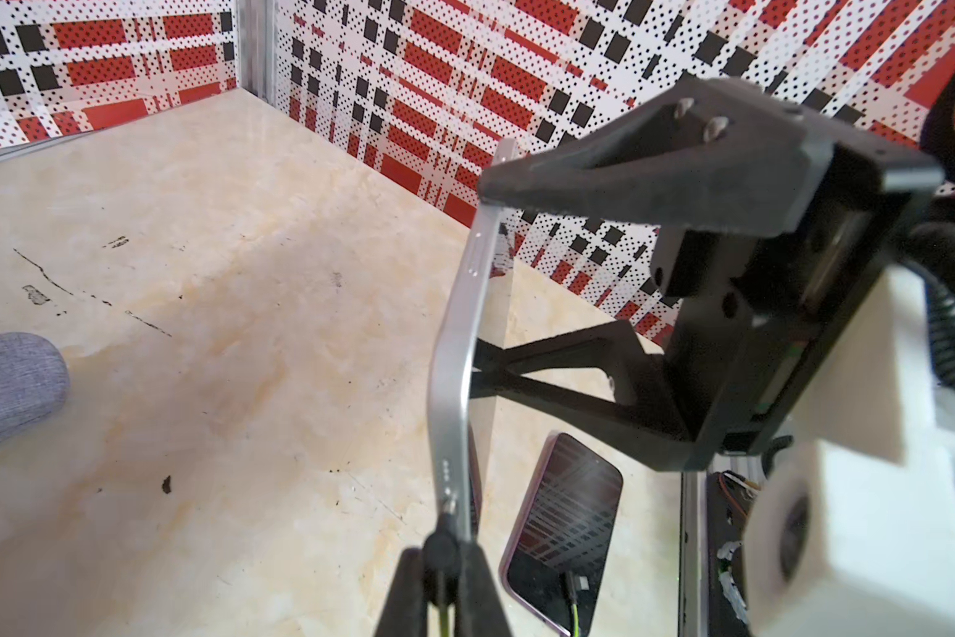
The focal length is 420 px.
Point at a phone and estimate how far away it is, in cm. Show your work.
Position in the image: (562, 536)
Edge pixels: (515, 523), (609, 545)
Size in the image = √((609 − 515)² + (545 − 523)²) = 97 px
Actual size ≈ 8.2 cm
Depth = focal length × actual size ÷ size in the image = 420 × 8.2 ÷ 97 = 35.5 cm
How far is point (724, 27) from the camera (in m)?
0.398
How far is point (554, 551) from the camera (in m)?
0.327
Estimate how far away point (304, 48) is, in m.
0.594
